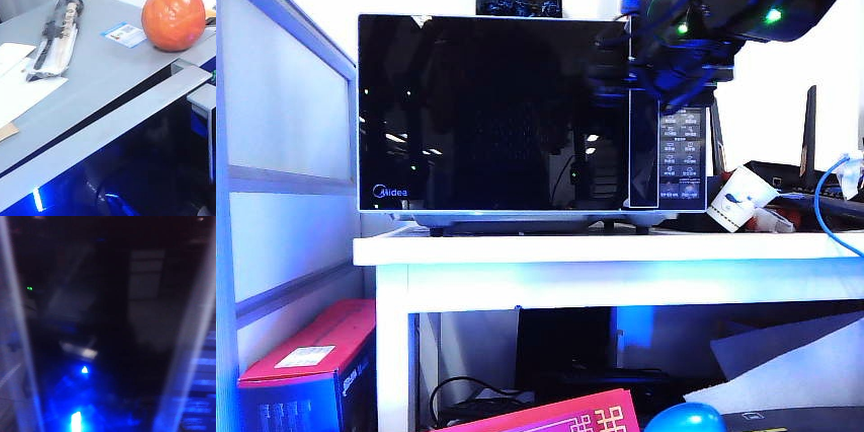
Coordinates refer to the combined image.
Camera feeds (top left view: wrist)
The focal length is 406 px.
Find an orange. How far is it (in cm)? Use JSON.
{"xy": [173, 18], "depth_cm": 45.0}
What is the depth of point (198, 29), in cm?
46.6
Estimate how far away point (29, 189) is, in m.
0.34
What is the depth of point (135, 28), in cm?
55.6
